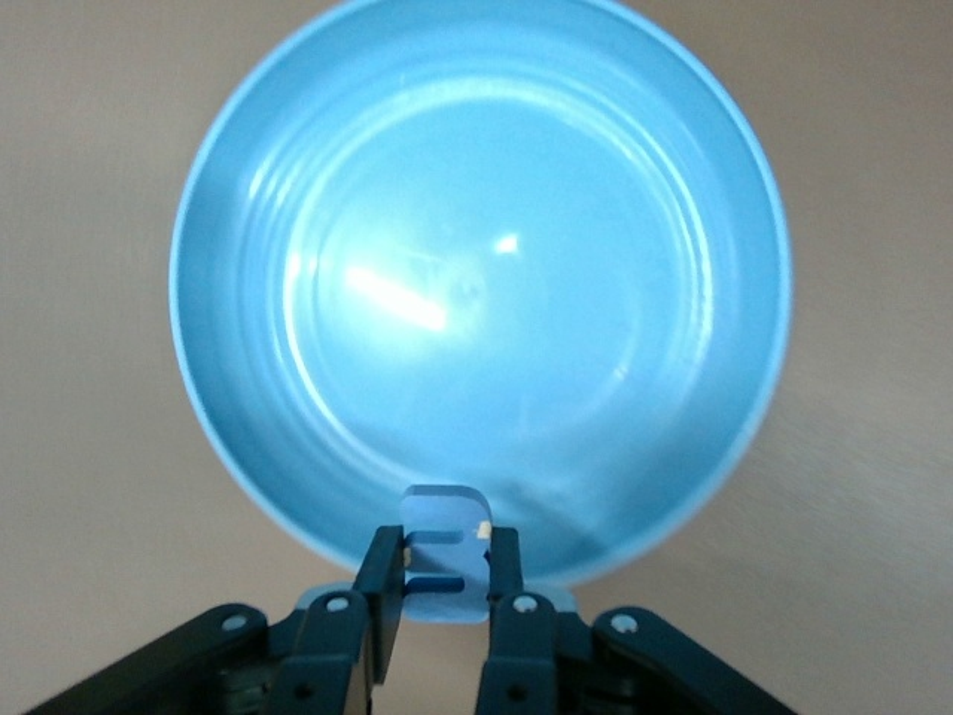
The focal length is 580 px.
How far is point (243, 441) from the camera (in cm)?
19.3
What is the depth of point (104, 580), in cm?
21.6
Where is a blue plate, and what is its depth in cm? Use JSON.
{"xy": [481, 259], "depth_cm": 20.6}
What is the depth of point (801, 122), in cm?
20.6
